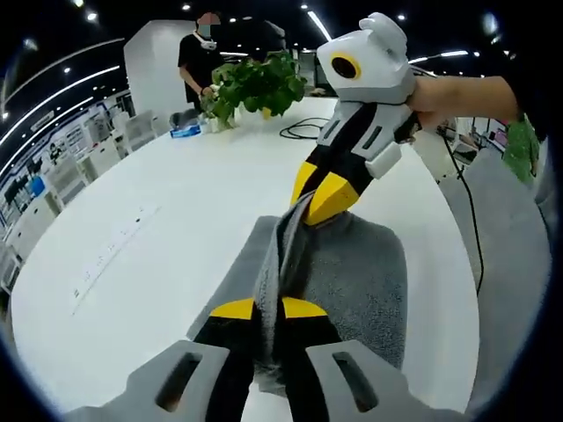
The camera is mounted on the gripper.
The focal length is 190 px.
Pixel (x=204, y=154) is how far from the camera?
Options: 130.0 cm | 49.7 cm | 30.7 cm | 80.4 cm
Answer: 49.7 cm
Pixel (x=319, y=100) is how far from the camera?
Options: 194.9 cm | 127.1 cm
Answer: 127.1 cm
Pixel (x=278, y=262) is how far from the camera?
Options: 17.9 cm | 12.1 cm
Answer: 12.1 cm
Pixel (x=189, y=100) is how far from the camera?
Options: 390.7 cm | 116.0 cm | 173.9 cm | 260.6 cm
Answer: 116.0 cm
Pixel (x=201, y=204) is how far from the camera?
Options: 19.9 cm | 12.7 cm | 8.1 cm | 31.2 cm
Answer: 31.2 cm
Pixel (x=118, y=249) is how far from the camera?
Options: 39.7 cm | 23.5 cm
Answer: 23.5 cm
